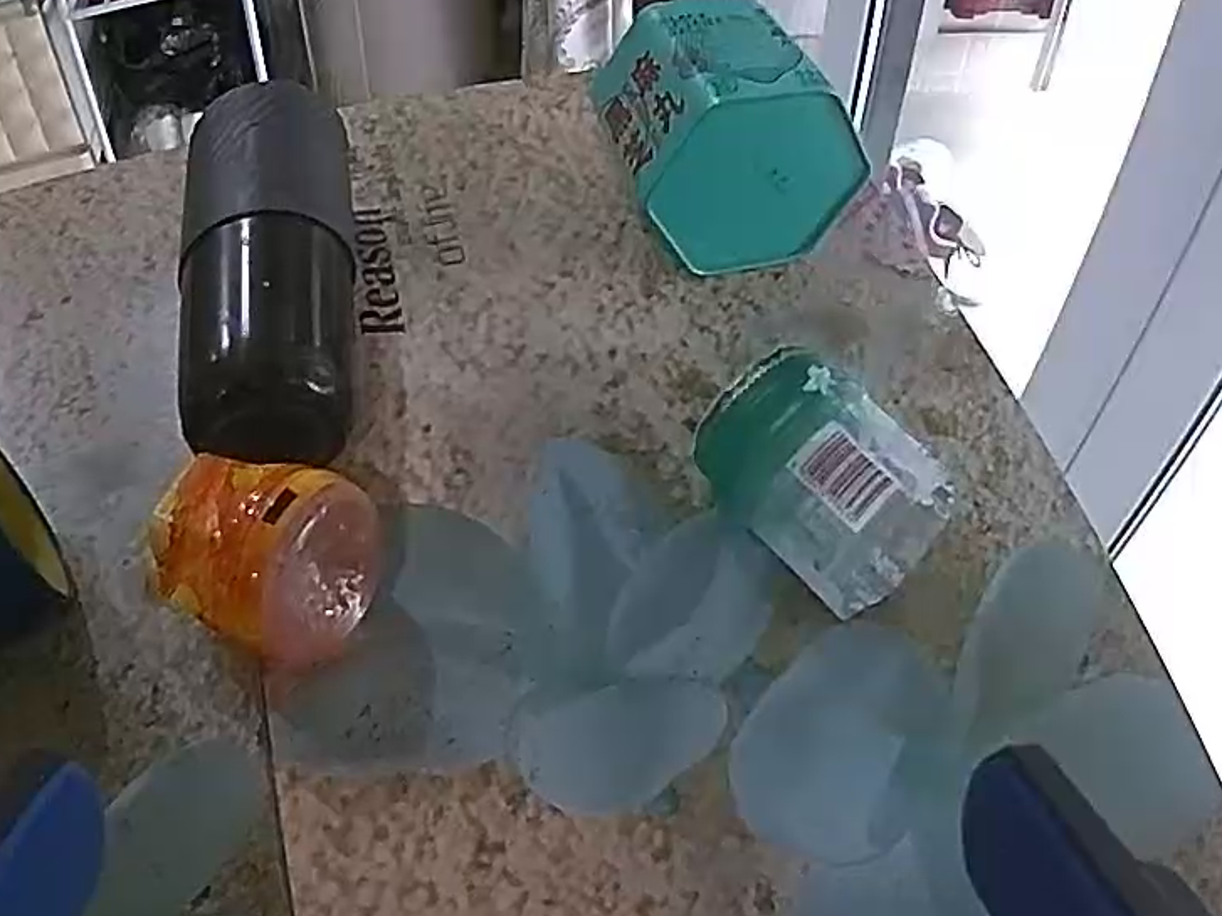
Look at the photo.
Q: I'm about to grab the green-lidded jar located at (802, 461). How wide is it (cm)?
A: About 6.0 cm, judging by the image.
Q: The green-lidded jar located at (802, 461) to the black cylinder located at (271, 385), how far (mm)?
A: Around 182 mm, point to point.
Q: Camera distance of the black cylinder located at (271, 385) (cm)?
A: The depth is 35.2 cm.
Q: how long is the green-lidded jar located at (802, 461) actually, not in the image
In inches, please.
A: It measures roughly 3.4 in.
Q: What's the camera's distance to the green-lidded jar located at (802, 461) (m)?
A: 0.329 m or so.
